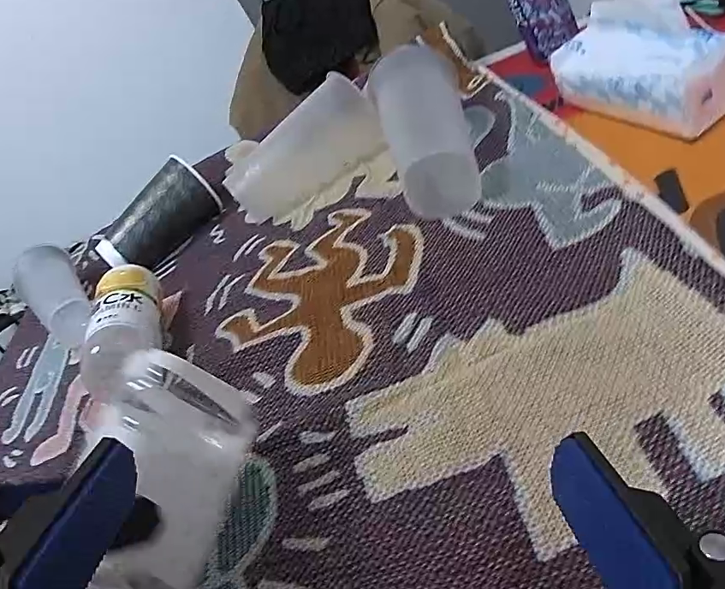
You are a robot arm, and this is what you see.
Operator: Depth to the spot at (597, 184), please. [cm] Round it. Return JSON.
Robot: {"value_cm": 30}
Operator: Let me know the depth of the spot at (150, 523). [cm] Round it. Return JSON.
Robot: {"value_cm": 18}
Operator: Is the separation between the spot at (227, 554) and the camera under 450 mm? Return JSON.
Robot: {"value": true}
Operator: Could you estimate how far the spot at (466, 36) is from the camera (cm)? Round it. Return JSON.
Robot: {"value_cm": 87}
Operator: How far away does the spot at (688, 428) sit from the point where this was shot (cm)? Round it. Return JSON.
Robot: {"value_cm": 17}
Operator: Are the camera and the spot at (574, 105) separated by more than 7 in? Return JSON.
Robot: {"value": true}
